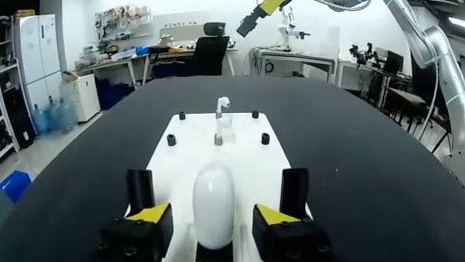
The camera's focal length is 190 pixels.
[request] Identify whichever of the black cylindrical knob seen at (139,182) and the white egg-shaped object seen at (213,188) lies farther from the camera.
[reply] The black cylindrical knob is the farther one.
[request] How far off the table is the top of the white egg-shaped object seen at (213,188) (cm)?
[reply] It reaches 6.8 cm.
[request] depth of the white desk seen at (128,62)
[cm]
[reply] Approximately 239.2 cm.
